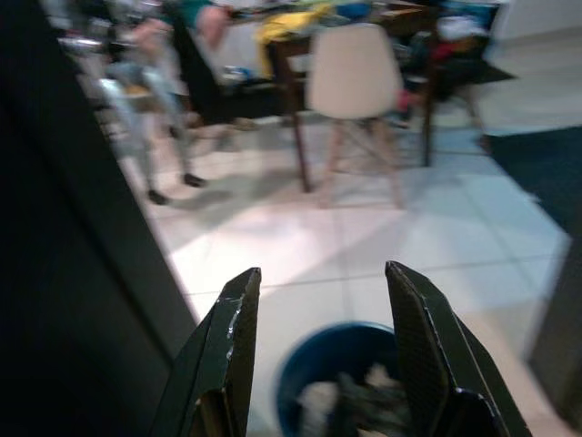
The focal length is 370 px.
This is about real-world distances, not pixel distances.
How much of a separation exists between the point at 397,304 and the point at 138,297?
575 mm

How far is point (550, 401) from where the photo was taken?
813 millimetres

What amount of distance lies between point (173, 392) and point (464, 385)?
0.053 metres

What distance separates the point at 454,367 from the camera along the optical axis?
0.229ft

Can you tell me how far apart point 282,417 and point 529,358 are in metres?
0.629

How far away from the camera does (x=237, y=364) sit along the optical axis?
0.080 m

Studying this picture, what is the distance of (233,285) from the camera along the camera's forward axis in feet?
0.319

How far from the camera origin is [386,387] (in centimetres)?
71.3

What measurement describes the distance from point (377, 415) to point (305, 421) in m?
0.149

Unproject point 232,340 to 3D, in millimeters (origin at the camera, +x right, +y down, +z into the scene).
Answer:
(-13, 26, 77)

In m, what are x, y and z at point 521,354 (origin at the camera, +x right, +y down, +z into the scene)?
(0.567, 0.343, 0.916)

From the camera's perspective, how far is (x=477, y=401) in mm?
66

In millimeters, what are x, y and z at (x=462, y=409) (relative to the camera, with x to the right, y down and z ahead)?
(31, 35, 68)

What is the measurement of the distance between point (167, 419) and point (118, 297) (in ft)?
1.745

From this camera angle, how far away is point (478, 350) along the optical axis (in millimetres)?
73

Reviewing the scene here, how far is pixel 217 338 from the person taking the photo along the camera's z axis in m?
0.077

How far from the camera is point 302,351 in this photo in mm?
731
